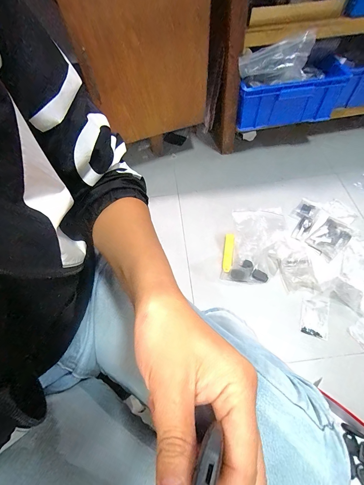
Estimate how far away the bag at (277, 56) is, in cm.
71.4
